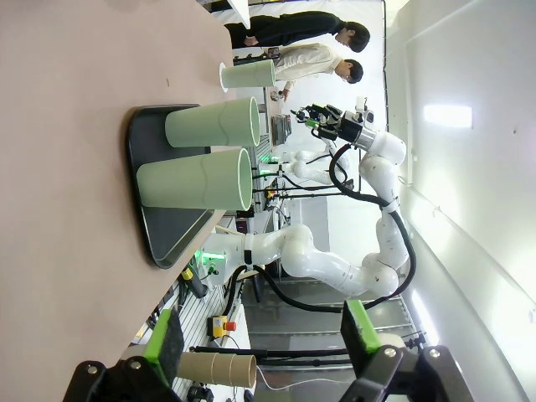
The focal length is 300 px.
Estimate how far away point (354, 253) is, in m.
4.47
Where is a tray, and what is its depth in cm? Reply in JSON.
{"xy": [170, 229], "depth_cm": 51.5}
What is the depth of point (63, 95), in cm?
25.9
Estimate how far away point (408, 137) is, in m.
3.91
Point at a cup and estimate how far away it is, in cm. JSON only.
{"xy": [214, 180], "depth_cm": 37.8}
